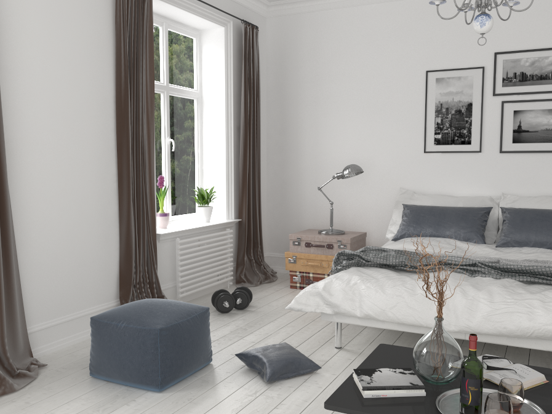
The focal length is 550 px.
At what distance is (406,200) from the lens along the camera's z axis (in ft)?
17.6

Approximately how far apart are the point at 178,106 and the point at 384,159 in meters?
2.17

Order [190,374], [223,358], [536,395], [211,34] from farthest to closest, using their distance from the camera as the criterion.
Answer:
[211,34], [223,358], [190,374], [536,395]

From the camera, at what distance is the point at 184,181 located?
5.51 metres

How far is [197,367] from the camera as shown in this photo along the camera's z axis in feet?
10.6

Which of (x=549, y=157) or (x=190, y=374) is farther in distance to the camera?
(x=549, y=157)

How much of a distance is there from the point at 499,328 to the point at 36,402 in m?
2.55

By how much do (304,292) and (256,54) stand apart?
315cm

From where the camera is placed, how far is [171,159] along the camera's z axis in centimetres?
531

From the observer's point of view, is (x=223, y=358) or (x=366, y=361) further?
(x=223, y=358)

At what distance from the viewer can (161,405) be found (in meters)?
2.83

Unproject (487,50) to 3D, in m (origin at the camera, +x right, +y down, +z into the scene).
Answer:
(2.00, -1.48, 5.17)

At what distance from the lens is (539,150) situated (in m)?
5.02

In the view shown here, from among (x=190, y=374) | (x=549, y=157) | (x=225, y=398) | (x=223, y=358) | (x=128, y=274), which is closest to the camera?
(x=225, y=398)

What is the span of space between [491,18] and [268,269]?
3.84 metres

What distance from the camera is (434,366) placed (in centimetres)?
224

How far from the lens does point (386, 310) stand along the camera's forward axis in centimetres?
335

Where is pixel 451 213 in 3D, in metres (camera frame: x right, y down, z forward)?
(1.58, 0.06, 4.90)

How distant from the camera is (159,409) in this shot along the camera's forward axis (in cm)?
278

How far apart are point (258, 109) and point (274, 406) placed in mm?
3723

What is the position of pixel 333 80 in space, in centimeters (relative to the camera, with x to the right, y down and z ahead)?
(62, -136, 588)

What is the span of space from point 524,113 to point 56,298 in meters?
4.29

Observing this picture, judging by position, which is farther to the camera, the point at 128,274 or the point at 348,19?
the point at 348,19
